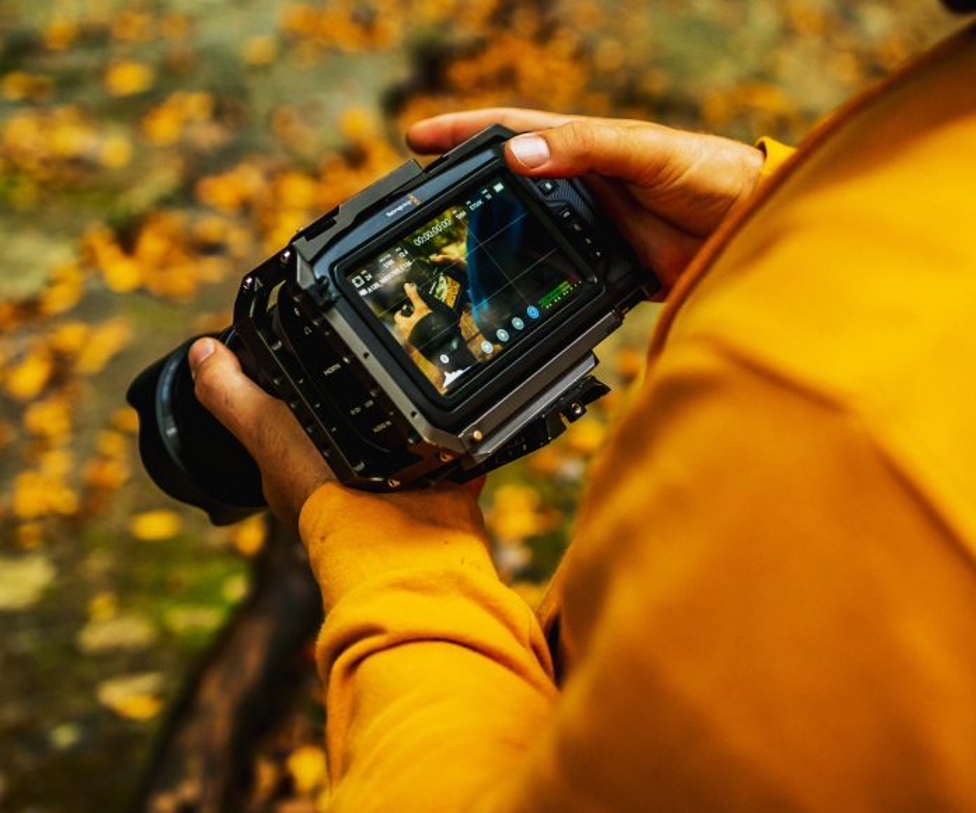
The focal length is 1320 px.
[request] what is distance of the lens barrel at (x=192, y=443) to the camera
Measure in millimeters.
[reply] Its depth is about 628 mm.
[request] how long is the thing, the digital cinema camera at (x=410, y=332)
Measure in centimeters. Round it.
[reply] That's around 22 cm.
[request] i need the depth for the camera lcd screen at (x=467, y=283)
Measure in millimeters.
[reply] The camera is 560 mm from the camera lcd screen at (x=467, y=283).
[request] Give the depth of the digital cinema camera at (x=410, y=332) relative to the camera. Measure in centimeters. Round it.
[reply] I'd estimate 54 cm.
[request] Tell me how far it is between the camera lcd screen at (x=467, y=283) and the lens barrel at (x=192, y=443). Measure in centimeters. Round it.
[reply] Around 16 cm, point to point.
